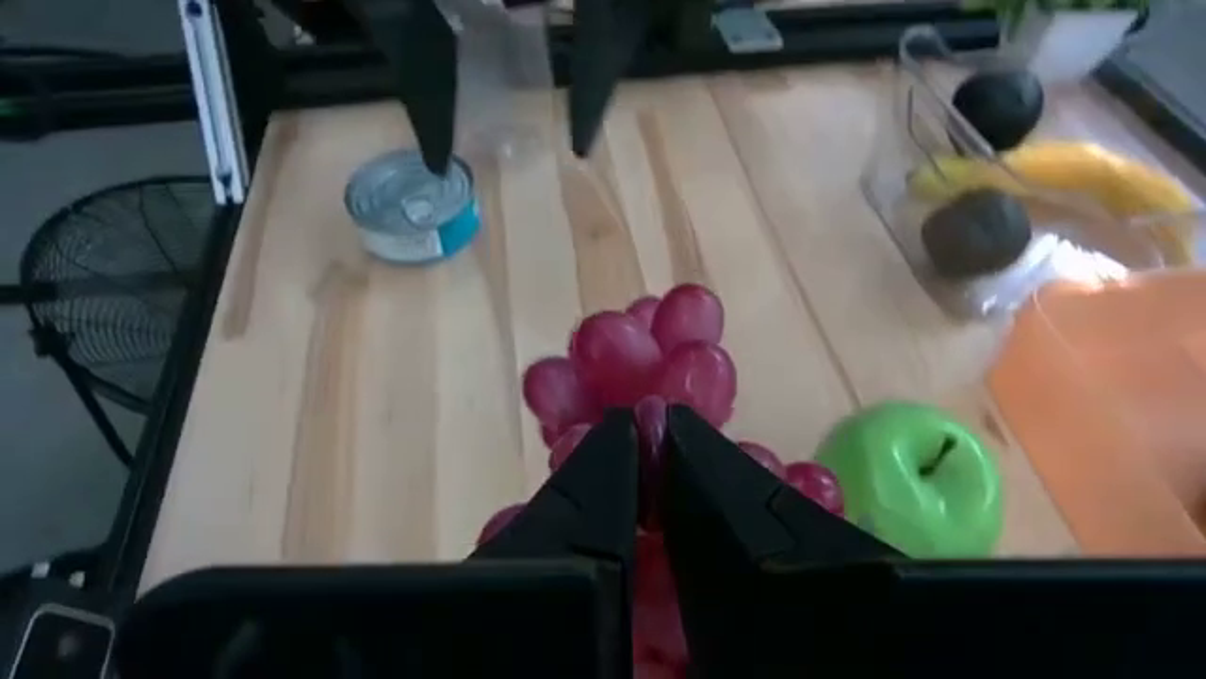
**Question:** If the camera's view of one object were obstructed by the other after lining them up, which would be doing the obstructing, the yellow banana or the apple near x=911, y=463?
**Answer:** the apple

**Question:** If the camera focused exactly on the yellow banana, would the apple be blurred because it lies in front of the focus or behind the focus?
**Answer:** in front of the focus

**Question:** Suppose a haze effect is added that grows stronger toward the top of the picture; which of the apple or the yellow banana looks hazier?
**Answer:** the yellow banana

